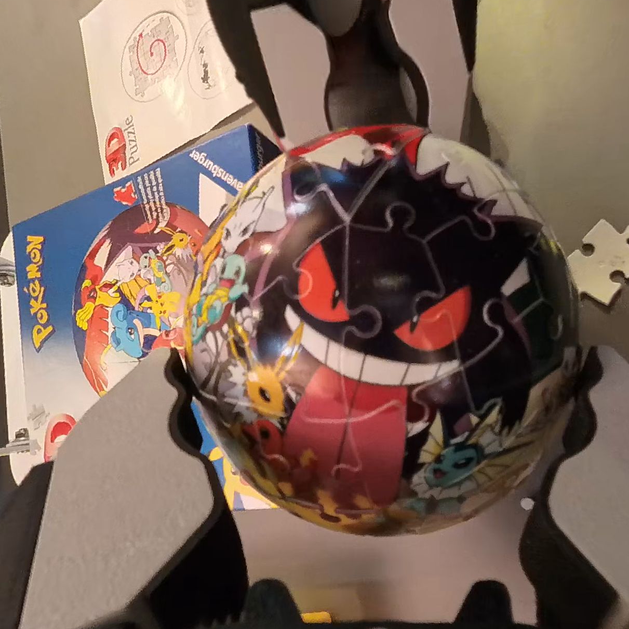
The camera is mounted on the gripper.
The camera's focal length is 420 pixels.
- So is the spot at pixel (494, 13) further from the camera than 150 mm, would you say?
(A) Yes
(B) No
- (A) Yes
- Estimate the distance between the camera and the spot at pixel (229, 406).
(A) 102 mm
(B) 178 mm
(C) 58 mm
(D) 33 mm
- (A) 102 mm
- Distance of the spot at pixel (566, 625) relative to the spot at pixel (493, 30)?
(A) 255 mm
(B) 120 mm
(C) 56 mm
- (A) 255 mm
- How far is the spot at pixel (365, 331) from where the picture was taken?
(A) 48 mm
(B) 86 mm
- (B) 86 mm
